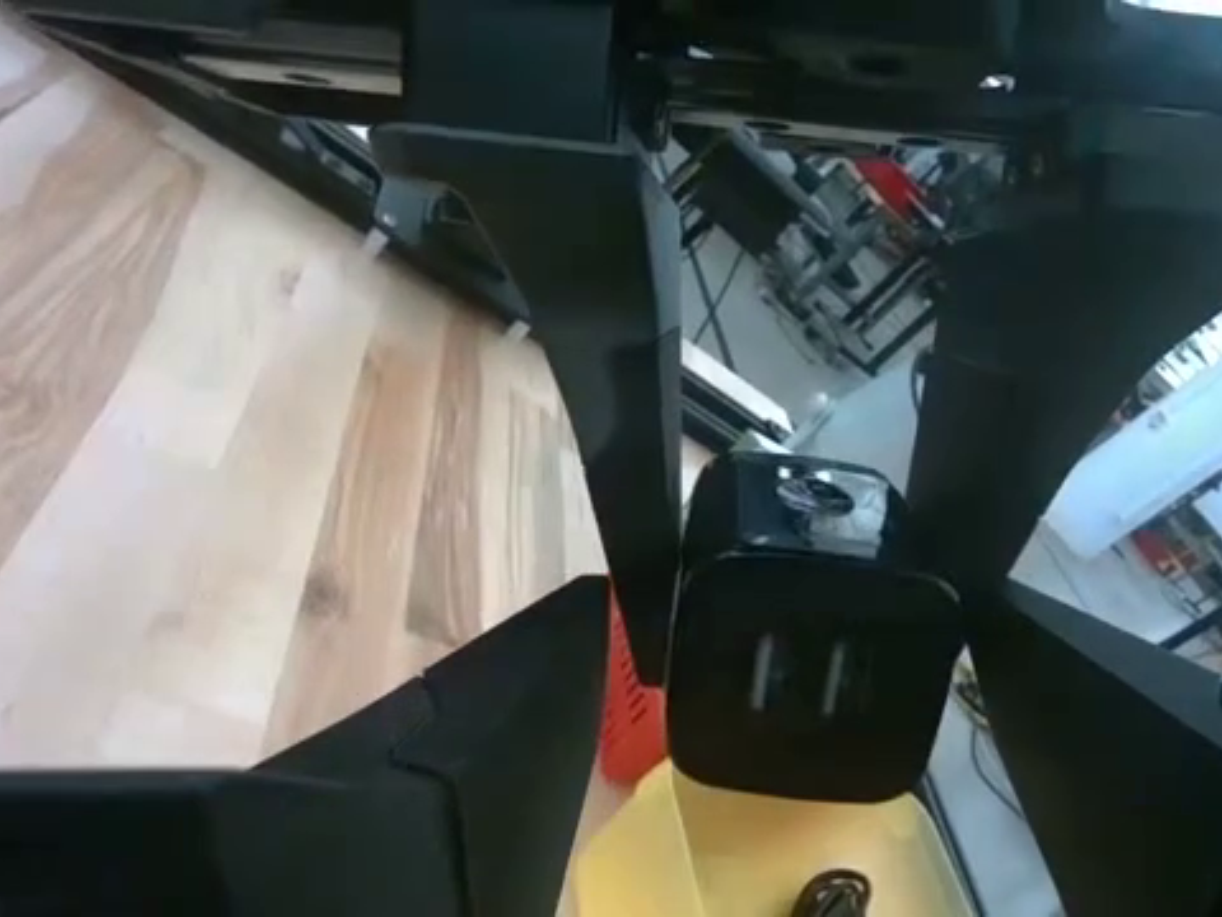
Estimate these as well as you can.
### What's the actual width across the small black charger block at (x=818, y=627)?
Roughly 3.2 cm

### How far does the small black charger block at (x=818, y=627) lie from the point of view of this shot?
Roughly 9.3 cm

